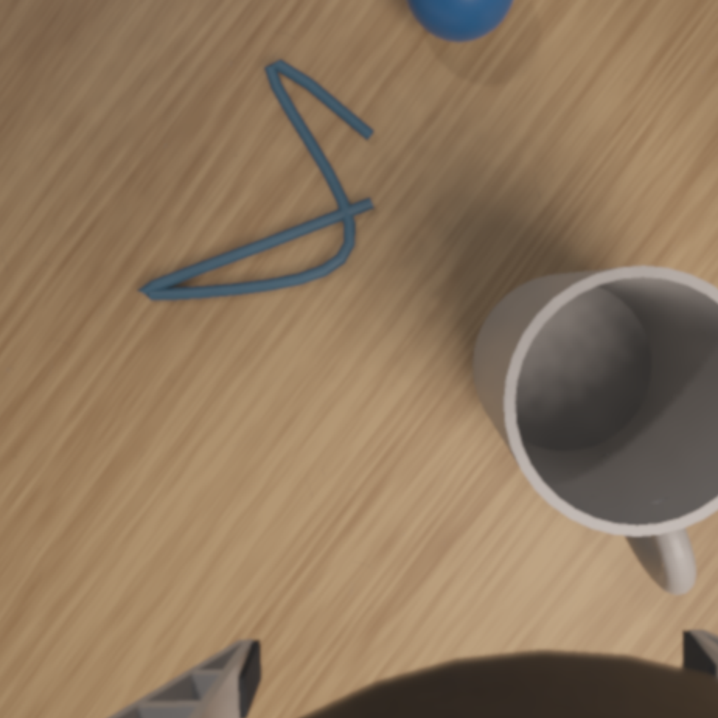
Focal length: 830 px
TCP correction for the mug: Right 7.9 cm, up 2.0 cm.
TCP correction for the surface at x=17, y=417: Left 17.4 cm, up 1.4 cm.
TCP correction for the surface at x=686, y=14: Right 9.9 cm, up 17.7 cm.
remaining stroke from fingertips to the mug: 18.8 cm.
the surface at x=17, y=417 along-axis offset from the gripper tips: 19.2 cm.
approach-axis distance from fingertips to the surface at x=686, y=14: 19.4 cm.
